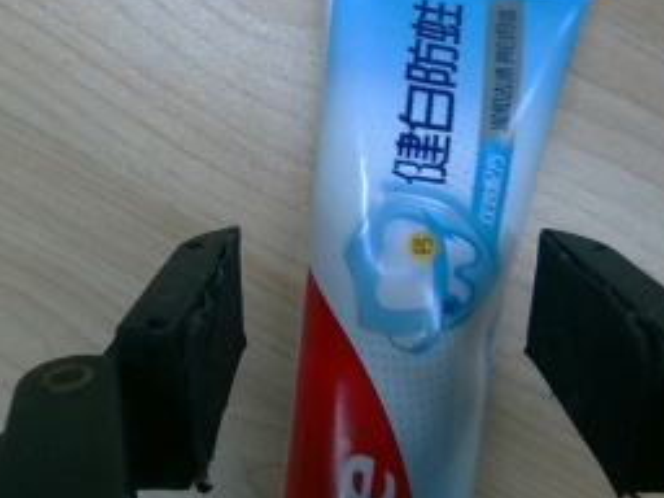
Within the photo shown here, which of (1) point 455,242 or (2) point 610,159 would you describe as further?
(2) point 610,159

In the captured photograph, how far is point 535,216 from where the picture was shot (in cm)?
13.1

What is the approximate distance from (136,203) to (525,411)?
10.3 cm

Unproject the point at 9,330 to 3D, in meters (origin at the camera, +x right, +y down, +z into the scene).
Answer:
(-0.075, 0.019, 0.133)

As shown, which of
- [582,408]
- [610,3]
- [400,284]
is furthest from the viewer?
[610,3]

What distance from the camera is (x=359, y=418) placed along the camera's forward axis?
10.7 cm

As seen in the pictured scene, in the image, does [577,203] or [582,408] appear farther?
[577,203]

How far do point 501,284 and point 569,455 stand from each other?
0.058 m

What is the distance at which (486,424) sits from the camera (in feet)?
0.440

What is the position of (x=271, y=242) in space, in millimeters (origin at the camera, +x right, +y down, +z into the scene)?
(-14, -2, 131)

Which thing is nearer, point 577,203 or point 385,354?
point 385,354

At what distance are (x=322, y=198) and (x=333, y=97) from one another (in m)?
0.021

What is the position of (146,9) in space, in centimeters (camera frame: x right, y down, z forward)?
(-4.2, -5.5, 12.8)

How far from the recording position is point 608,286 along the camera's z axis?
0.257ft

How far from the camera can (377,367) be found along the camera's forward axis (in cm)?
10.6

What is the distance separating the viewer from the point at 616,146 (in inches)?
5.11

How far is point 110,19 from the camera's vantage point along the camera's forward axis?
12.8 centimetres

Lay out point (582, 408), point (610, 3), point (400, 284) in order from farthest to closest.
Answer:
point (610, 3)
point (400, 284)
point (582, 408)

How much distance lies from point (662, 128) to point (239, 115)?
0.323 ft

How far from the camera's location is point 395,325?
10.5 centimetres

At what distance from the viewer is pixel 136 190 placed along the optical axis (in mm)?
130

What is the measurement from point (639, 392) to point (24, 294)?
4.98 inches

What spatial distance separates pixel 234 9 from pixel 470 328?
0.088 meters
